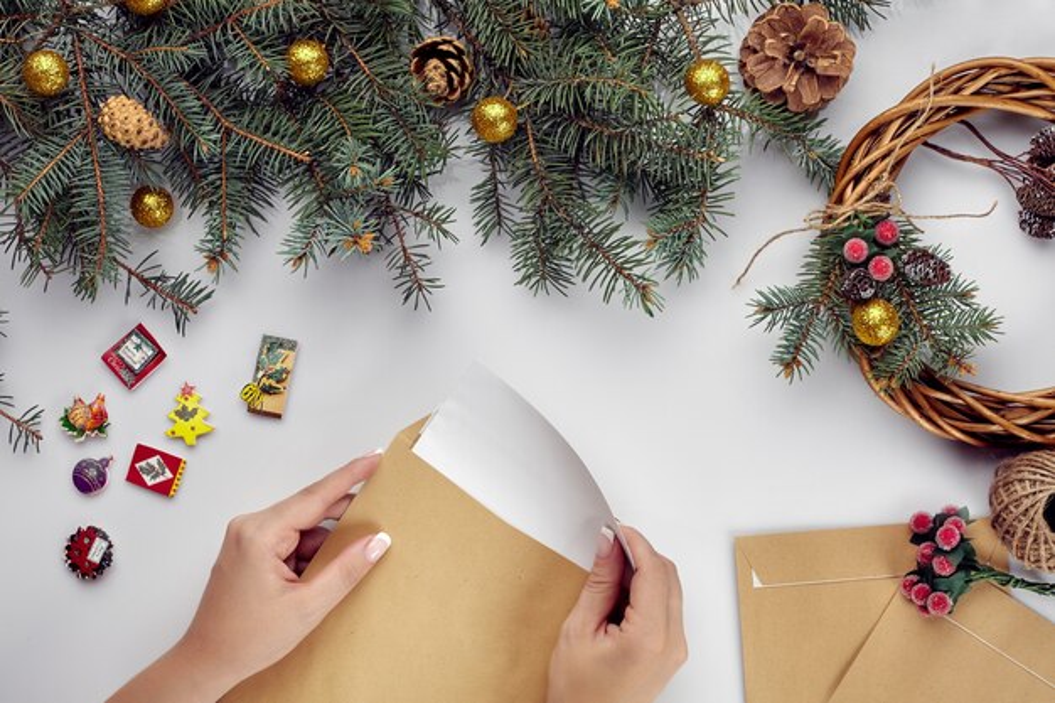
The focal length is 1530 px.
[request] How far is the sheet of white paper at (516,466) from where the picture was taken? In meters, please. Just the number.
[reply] 0.976
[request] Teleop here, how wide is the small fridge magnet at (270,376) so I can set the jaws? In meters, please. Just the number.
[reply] 0.025
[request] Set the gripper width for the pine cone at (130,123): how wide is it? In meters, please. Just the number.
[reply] 0.029
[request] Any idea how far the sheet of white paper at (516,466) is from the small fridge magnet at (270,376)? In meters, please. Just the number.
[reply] 0.201
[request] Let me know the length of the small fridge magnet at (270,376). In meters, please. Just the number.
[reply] 0.054
